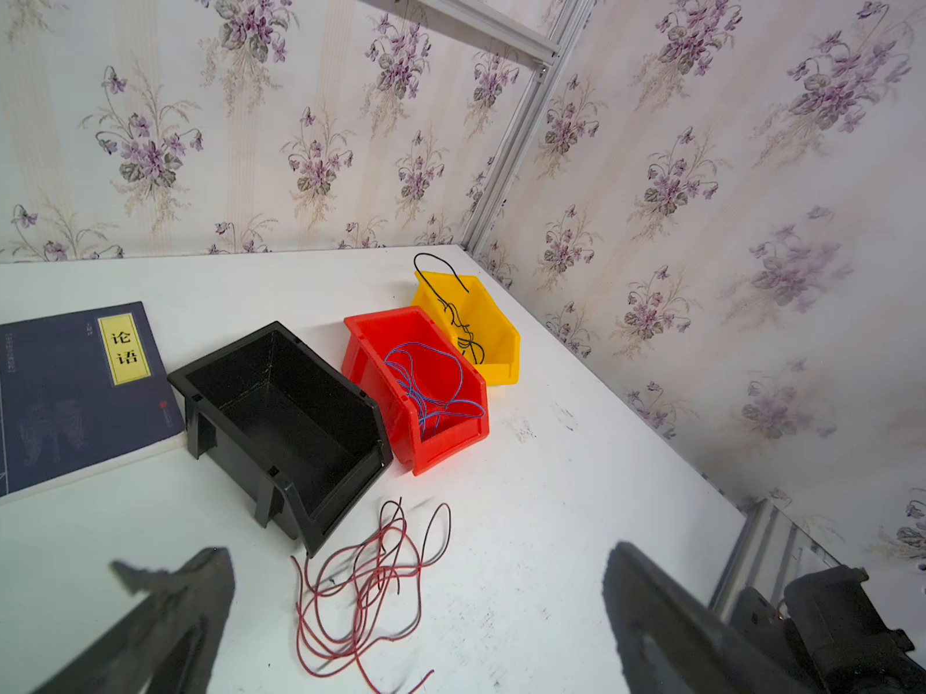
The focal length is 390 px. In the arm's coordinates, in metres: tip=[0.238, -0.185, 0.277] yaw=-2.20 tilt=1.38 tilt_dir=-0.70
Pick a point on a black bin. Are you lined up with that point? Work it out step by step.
Black bin: at (289, 427)
Where the gripper would land if lowered straight down: below the picture
Error right in the picture: about -0.052 m
Error up in the picture: about 0.231 m
Picture right, in the arm's axes = (cos(yaw), sin(yaw)) = (cos(-2.20), sin(-2.20)) = (-0.589, -0.808)
Picture up, in the arm's axes = (-sin(yaw), cos(yaw)) = (0.808, -0.589)
Move = error right * picture right + error up * picture up = -0.052 * (-0.589, -0.808) + 0.231 * (0.808, -0.589) = (0.217, -0.094) m
Goal = tip + move = (0.238, -0.185) + (0.217, -0.094) = (0.455, -0.279) m
Length of the move = sqrt(0.217^2 + (-0.094)^2) = 0.236 m
Lined up (within 0.02 m)? 0.236 >= 0.02, so no
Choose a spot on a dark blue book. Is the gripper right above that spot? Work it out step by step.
Dark blue book: at (81, 401)
Where the gripper would land if lowered straight down: below the picture
Error right in the picture: about -0.233 m
Error up in the picture: about 0.203 m
Picture right, in the arm's axes = (cos(yaw), sin(yaw)) = (cos(-2.20), sin(-2.20)) = (-0.589, -0.808)
Picture up, in the arm's axes = (-sin(yaw), cos(yaw)) = (0.808, -0.589)
Move = error right * picture right + error up * picture up = -0.233 * (-0.589, -0.808) + 0.203 * (0.808, -0.589) = (0.301, 0.069) m
Goal = tip + move = (0.238, -0.185) + (0.301, 0.069) = (0.539, -0.116) m
Length of the move = sqrt(0.301^2 + 0.069^2) = 0.309 m
Lined up (within 0.02 m)? 0.309 >= 0.02, so no
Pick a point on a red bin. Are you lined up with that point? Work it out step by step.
Red bin: at (382, 331)
Where the gripper would land if lowered straight down: below the picture
Error right in the picture: about 0.024 m
Error up in the picture: about 0.358 m
Picture right, in the arm's axes = (cos(yaw), sin(yaw)) = (cos(-2.20), sin(-2.20)) = (-0.589, -0.808)
Picture up, in the arm's axes = (-sin(yaw), cos(yaw)) = (0.808, -0.589)
Move = error right * picture right + error up * picture up = 0.024 * (-0.589, -0.808) + 0.358 * (0.808, -0.589) = (0.275, -0.230) m
Goal = tip + move = (0.238, -0.185) + (0.275, -0.230) = (0.513, -0.415) m
Length of the move = sqrt(0.275^2 + (-0.230)^2) = 0.359 m
Lined up (within 0.02 m)? 0.359 >= 0.02, so no
